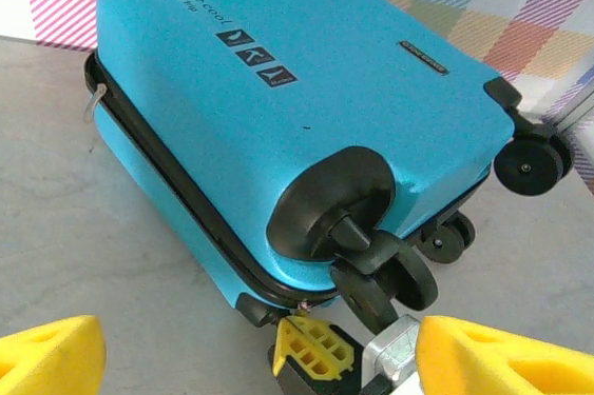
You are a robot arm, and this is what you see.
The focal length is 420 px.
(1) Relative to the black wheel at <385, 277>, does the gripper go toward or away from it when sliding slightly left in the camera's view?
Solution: Away from
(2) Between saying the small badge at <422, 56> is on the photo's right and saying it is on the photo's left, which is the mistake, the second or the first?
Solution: The second
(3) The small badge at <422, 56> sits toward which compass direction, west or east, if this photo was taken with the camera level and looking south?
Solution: West
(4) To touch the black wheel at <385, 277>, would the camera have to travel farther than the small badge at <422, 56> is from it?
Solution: No
